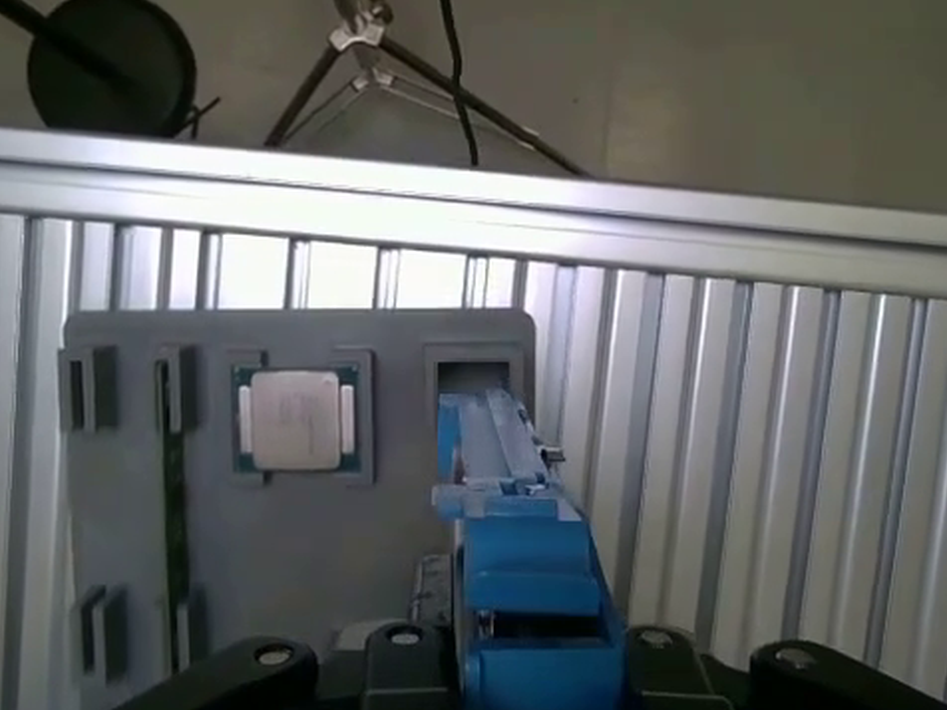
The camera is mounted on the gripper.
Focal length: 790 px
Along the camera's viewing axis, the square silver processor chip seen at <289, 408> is 0.331 m out.
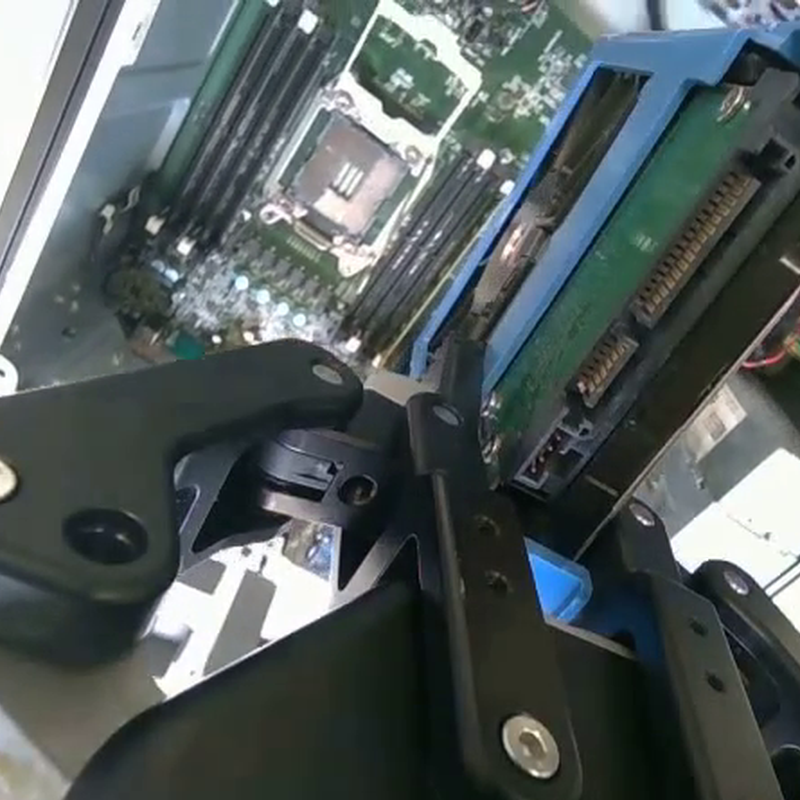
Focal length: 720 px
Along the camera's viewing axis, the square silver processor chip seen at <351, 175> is 0.429 m out.
